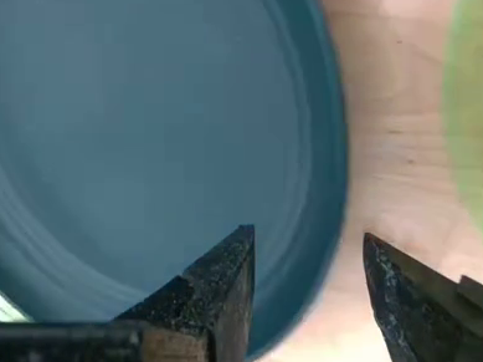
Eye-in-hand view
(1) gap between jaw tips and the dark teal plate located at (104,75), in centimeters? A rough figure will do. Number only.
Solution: 10
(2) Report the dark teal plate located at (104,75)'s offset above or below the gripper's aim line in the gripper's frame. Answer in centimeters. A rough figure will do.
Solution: 4 up
